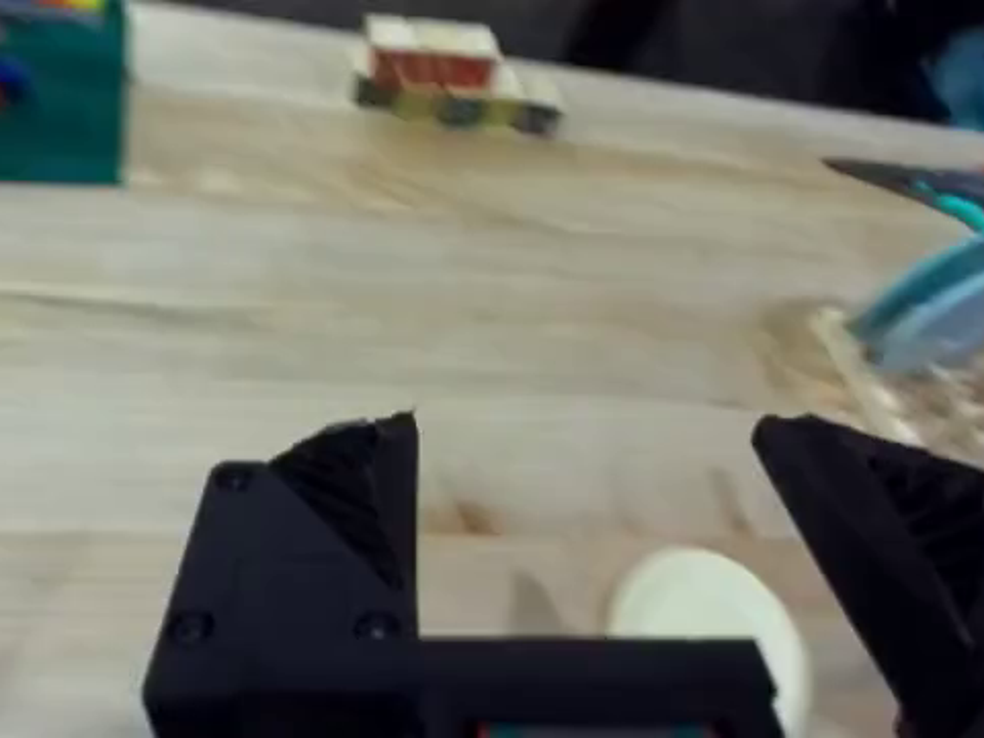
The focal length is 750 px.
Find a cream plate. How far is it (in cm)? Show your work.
Position in the image: (710, 613)
Edge pixels: (628, 572), (811, 677)
Apparent size = √((811 − 628)² + (677 − 572)²) = 211 px
Physical size ≈ 11.5 cm
Depth = focal length × physical size / apparent size = 750 × 11.5 / 211 = 40.9 cm
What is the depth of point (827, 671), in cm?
42.7
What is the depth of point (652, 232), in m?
0.560
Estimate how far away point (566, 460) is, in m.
0.452
